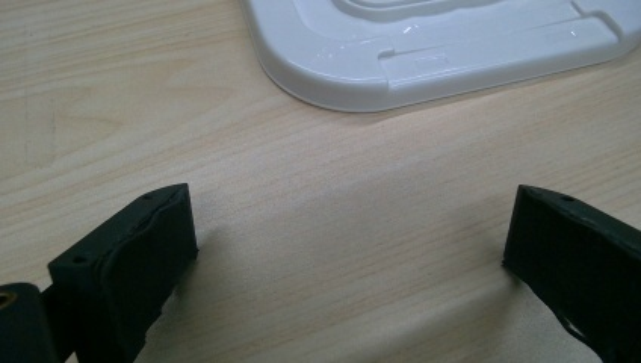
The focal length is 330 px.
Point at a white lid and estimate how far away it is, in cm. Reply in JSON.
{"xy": [363, 56], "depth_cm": 11.7}
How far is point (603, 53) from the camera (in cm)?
12.7
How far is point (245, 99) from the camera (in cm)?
12.4
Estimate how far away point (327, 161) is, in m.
0.112
